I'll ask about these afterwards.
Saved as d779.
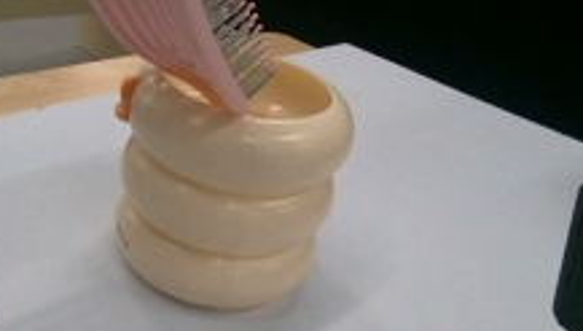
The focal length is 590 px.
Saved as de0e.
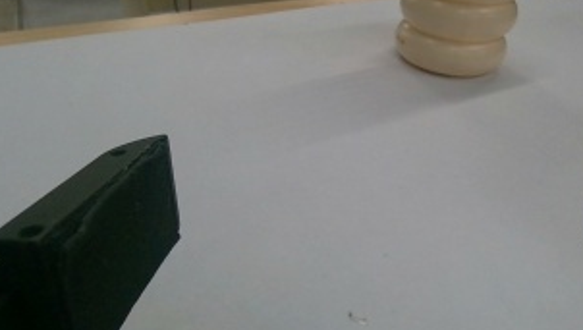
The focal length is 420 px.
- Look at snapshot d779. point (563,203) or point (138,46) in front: point (138,46)
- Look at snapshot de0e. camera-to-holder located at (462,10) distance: 320 millimeters
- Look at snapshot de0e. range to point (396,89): 341 millimeters
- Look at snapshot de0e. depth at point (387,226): 217 millimeters
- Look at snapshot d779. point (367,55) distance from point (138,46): 456 millimeters
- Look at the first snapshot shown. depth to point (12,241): 280 millimeters
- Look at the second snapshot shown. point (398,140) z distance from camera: 281 millimeters
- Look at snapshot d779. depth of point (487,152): 509 millimeters
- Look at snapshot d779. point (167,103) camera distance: 233 millimeters
